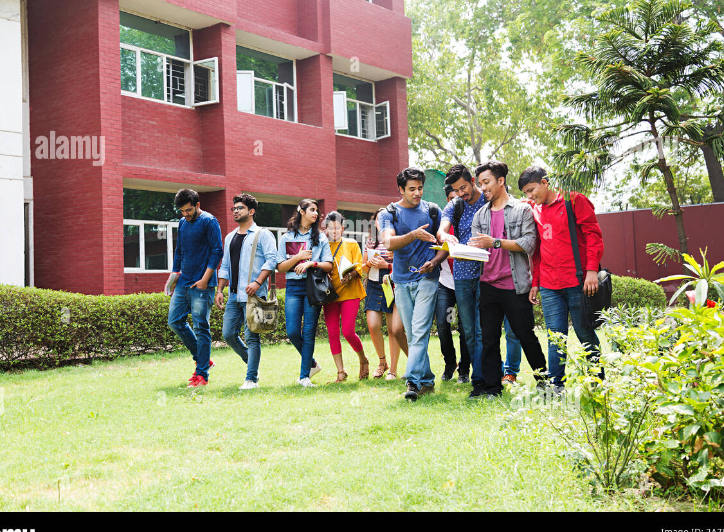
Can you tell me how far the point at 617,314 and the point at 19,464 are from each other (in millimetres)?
4124

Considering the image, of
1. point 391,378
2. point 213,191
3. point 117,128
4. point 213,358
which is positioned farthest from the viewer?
point 213,191

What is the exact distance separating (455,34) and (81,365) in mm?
23937

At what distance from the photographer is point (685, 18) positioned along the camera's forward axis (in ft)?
73.4

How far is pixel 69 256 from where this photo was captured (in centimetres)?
1383

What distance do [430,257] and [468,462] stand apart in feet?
9.30

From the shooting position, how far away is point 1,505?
362 centimetres

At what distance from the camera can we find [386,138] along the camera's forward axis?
2127 cm

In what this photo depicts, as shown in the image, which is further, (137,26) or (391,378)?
(137,26)

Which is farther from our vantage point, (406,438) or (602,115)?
(602,115)

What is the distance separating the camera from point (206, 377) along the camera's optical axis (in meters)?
7.91

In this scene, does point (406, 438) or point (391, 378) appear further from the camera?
point (391, 378)

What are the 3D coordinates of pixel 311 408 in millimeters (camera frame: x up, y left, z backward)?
(-1230, 436, -6151)

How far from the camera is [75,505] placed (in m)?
3.58

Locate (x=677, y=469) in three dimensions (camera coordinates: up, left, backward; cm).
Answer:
(-104, -161, -366)

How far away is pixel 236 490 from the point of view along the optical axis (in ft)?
12.3

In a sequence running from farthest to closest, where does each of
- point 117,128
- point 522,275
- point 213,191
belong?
1. point 213,191
2. point 117,128
3. point 522,275

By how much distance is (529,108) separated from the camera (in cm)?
2903

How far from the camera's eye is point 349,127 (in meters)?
20.8

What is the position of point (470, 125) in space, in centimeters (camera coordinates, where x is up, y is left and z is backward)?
(624, -481, -3161)

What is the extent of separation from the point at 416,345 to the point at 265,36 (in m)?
12.8

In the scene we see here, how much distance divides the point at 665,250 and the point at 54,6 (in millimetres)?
15532
